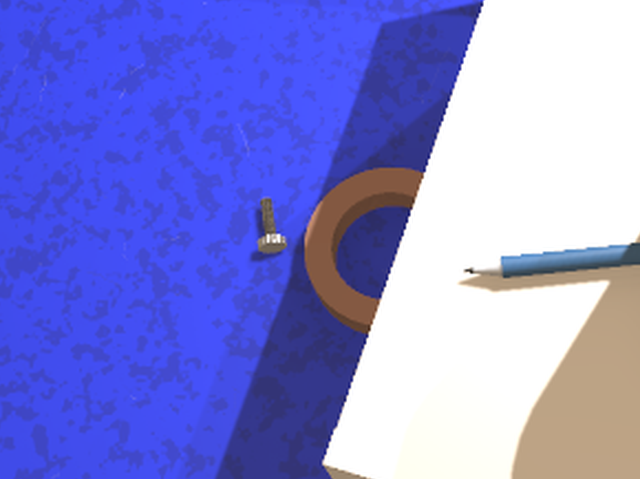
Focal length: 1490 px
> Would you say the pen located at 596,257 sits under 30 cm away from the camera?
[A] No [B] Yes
[A]
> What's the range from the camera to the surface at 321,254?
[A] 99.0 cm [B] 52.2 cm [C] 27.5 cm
[A]
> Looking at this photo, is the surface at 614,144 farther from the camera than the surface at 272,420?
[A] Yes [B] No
[B]
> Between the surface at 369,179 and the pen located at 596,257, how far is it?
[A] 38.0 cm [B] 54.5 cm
[A]
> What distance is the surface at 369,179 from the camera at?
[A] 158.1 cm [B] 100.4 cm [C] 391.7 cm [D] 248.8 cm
[B]
